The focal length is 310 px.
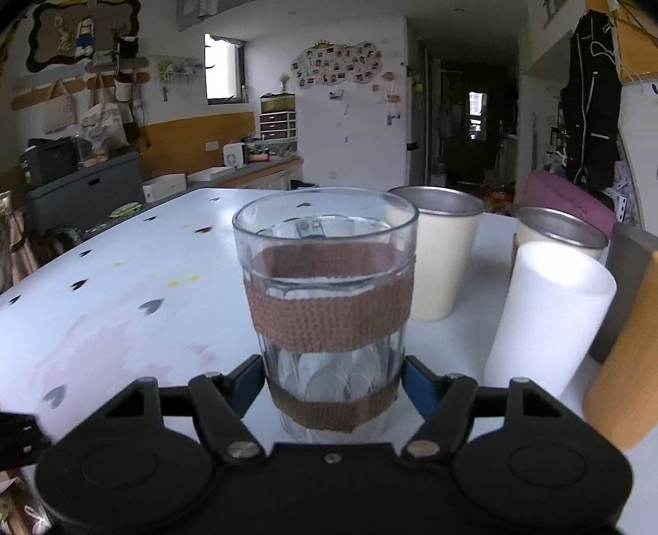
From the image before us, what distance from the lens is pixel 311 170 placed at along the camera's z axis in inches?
113.27

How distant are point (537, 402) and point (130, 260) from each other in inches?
19.53

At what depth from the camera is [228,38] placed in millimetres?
2167

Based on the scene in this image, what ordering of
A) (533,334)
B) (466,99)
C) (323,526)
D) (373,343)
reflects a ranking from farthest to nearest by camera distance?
(466,99)
(533,334)
(373,343)
(323,526)

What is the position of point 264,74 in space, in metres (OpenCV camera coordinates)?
(-0.723, -2.149, 2.514)

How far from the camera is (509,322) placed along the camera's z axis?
0.146 metres

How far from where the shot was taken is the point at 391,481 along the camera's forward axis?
0.153 ft

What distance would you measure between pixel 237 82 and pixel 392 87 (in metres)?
1.583

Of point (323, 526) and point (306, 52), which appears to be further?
point (306, 52)

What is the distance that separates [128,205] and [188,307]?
1596 millimetres

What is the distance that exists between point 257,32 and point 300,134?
3.971 feet

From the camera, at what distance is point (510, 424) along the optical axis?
2.30 inches

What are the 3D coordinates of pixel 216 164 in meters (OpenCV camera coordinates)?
(-1.089, -1.111, 2.485)

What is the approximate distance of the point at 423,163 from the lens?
3.183 meters

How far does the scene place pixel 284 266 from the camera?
87 mm

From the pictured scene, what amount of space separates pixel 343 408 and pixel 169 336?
20.2 centimetres

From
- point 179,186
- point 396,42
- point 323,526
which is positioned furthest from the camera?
point 396,42

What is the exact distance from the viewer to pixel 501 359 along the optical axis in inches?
6.18

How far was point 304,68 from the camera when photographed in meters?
2.369

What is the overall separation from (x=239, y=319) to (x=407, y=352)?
14.6 centimetres

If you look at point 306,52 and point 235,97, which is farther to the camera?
point 235,97

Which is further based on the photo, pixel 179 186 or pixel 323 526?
pixel 179 186

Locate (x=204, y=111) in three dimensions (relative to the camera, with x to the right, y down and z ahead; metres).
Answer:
(-1.153, -1.539, 2.198)
